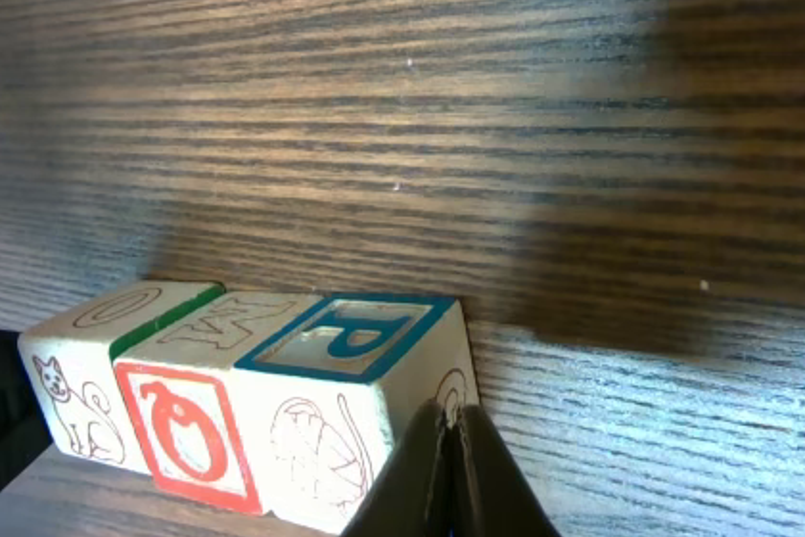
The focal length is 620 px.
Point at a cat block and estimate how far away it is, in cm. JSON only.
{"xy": [336, 378], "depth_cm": 9.6}
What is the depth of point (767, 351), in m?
0.093
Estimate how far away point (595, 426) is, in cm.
11.0
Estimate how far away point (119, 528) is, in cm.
20.2
